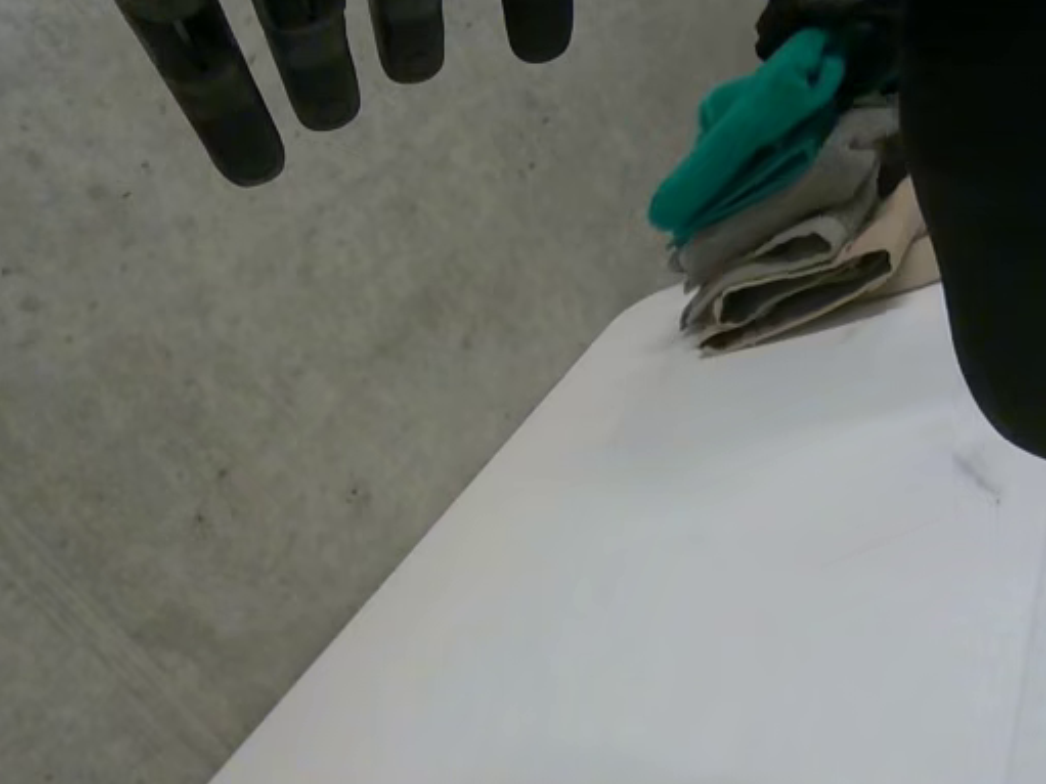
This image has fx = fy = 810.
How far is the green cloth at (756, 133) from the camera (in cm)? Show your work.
True size ~ 19.3 cm
Edges: (649, 208), (845, 73)
Size in the image = sqrt((845 - 649)**2 + (208 - 73)**2) = 238 px
Depth = focal length * true size / size in the image = 810 * 19.3 / 238 = 65.7 cm
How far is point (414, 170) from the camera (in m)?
0.846
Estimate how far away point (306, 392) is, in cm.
71.2
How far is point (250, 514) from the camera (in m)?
0.656
